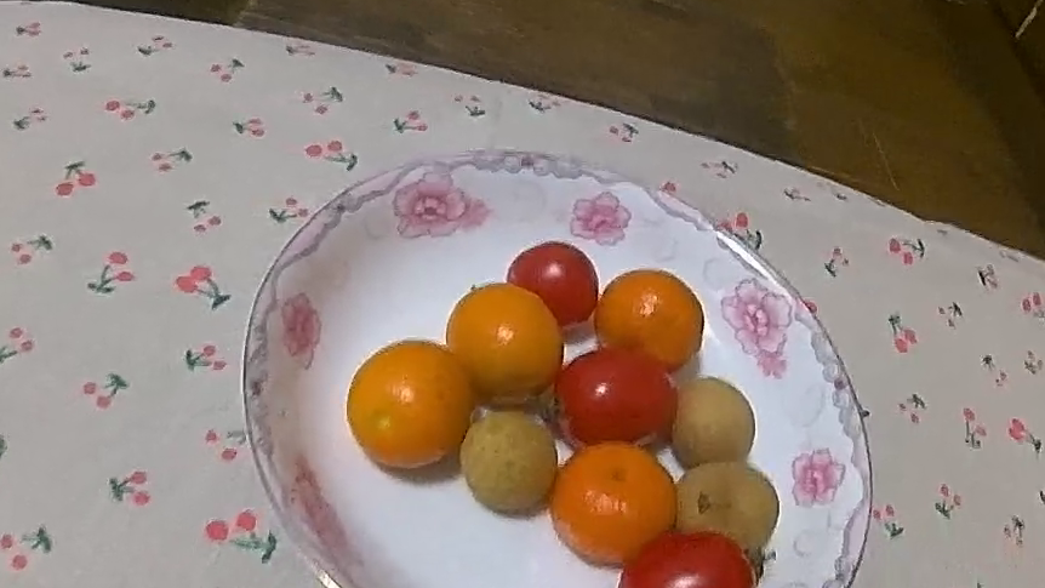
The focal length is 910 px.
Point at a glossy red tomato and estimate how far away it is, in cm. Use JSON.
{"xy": [686, 587], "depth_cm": 21.9}
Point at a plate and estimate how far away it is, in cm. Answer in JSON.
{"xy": [464, 582], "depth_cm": 23.8}
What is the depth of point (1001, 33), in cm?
92.4
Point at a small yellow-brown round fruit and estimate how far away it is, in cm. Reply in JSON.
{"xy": [504, 450], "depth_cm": 23.7}
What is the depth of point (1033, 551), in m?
0.28
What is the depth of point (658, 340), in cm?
26.0
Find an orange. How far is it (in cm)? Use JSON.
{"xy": [612, 500], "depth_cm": 23.3}
